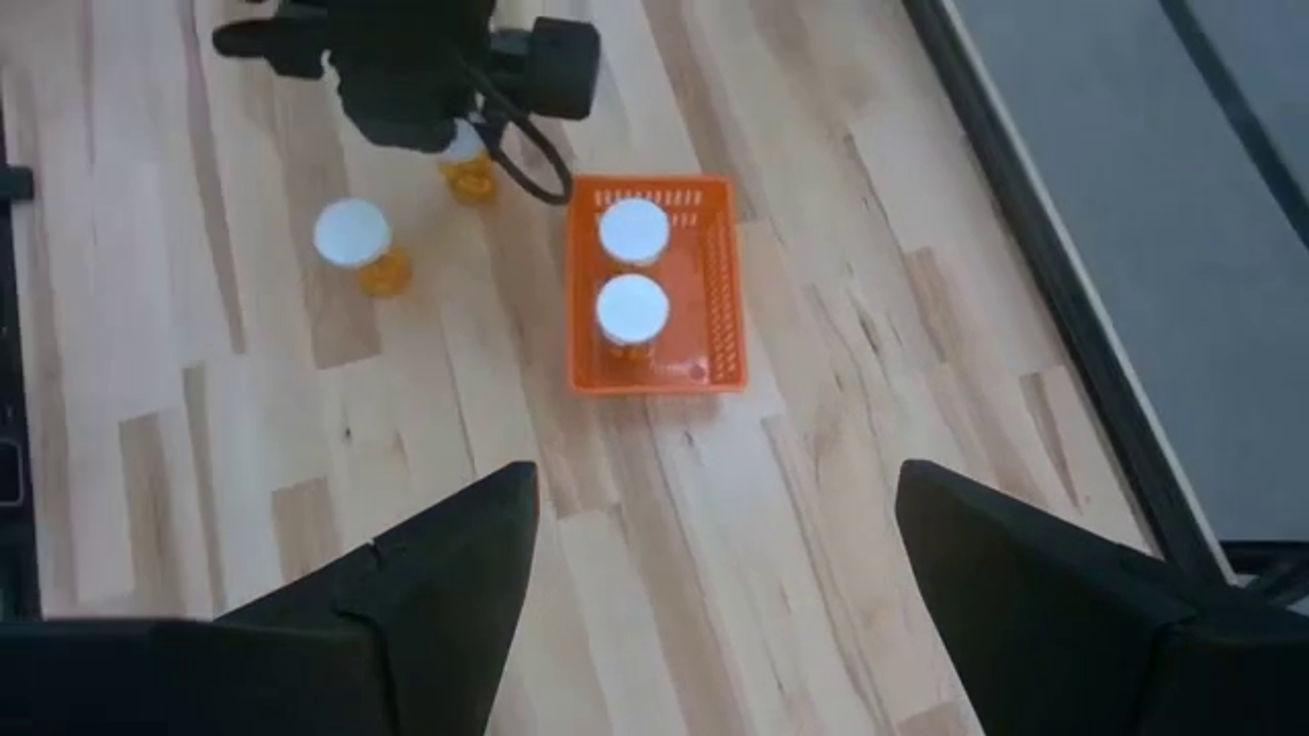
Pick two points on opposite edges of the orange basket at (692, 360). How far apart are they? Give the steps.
Actual span ≈ 14.9 cm
Edges: (656, 178), (656, 393)
Apparent span = 393 - 178 = 215 px
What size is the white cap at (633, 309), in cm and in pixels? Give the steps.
Actual span ≈ 4.6 cm
Edges: (596, 309), (669, 309)
Apparent span = 669 - 596 = 73 px
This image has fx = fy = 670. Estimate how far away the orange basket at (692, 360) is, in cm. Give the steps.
Distance from the camera = focal length * actual span / apparent span = 670 * 14.9 / 215 = 46.4 cm
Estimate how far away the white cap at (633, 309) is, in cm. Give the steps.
Distance from the camera = focal length * actual span / apparent span = 670 * 4.6 / 73 = 42.2 cm
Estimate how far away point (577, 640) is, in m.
0.423
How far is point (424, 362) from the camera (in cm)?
46.5
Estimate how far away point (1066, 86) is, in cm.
165.2
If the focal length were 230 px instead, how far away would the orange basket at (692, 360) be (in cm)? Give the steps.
Distance from the camera = focal length * actual span / apparent span = 230 * 14.9 / 215 = 15.9 cm
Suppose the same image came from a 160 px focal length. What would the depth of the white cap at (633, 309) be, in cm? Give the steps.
Distance from the camera = focal length * actual span / apparent span = 160 * 4.6 / 73 = 10.1 cm
